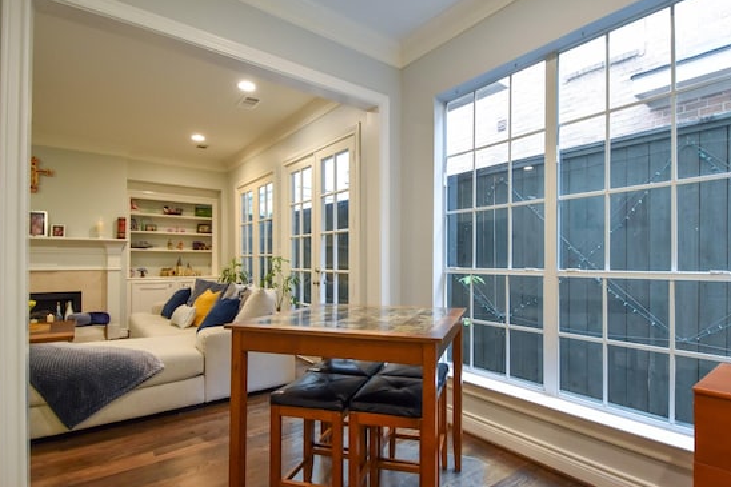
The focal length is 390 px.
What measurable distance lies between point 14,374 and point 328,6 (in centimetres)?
257

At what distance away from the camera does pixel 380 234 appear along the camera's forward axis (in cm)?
292

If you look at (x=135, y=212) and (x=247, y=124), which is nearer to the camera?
(x=247, y=124)

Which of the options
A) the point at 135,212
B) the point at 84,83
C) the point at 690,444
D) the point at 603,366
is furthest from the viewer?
the point at 135,212

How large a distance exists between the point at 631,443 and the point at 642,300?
2.17 ft

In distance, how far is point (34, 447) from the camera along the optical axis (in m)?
2.39

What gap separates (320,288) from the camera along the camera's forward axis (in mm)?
3960

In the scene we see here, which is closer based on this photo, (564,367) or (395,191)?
(564,367)

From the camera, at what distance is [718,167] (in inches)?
61.9

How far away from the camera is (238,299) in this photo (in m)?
3.45

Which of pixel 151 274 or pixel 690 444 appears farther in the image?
pixel 151 274

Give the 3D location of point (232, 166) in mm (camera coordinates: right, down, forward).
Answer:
(-2137, -1244, 6472)

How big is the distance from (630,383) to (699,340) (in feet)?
1.25

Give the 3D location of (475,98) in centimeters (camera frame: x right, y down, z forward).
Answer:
(76, -99, 264)

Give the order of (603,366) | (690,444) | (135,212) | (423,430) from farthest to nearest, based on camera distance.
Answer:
(135,212)
(603,366)
(690,444)
(423,430)

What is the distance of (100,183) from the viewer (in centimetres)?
572

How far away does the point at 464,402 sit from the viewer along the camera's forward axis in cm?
241

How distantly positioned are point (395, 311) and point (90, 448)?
2.04 meters

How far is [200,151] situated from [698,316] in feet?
19.7

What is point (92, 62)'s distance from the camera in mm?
3271

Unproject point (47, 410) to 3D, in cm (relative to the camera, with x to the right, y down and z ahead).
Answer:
(-193, 102, 243)

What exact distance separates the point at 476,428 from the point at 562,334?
0.80 meters

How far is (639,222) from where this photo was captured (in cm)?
182
